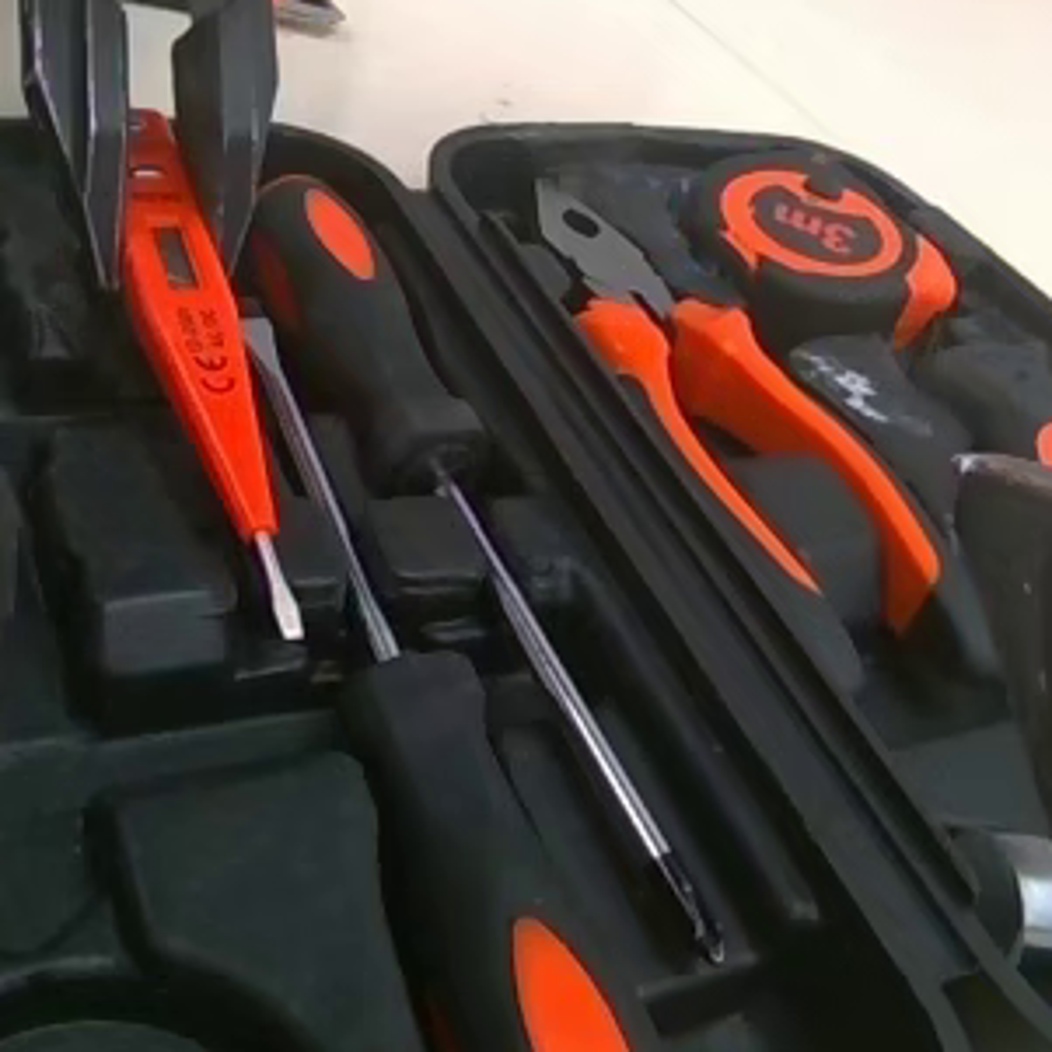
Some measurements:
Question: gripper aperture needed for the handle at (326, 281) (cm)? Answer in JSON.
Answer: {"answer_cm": 2.5}

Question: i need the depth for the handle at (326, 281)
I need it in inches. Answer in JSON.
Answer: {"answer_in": 10.8}

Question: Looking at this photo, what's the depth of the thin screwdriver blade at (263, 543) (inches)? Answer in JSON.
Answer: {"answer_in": 8.7}

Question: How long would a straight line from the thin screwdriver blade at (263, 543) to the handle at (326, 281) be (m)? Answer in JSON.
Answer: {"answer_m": 0.071}

